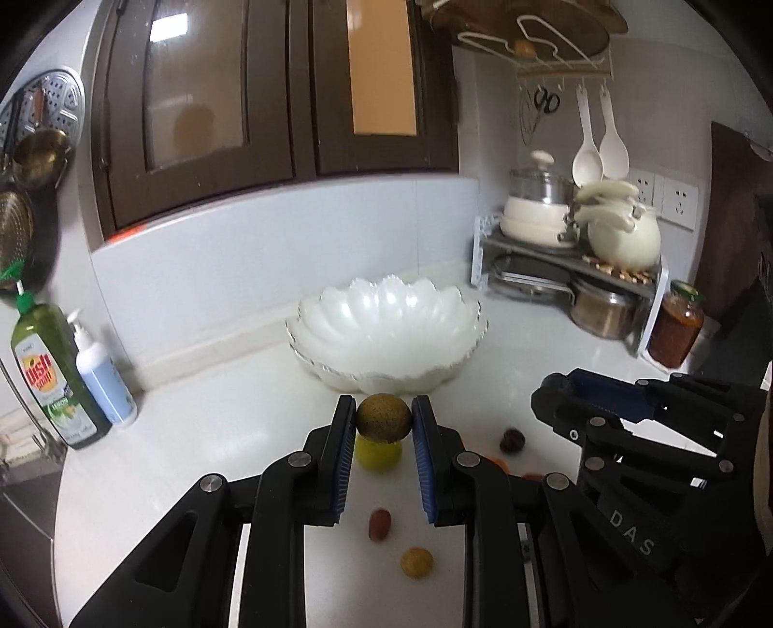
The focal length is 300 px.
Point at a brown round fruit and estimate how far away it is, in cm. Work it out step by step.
Location: (385, 417)
Edges: (383, 393), (383, 442)
Apparent span = 442 - 393 = 49 px
Physical span ≈ 2.0 cm
Distance from the camera = focal length * physical span / apparent span = 300 * 2.0 / 49 = 12.2 cm
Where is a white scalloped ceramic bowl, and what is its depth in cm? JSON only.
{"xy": [393, 336], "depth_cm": 48.9}
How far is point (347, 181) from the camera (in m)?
0.479
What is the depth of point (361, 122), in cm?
48.9
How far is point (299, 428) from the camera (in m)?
0.334
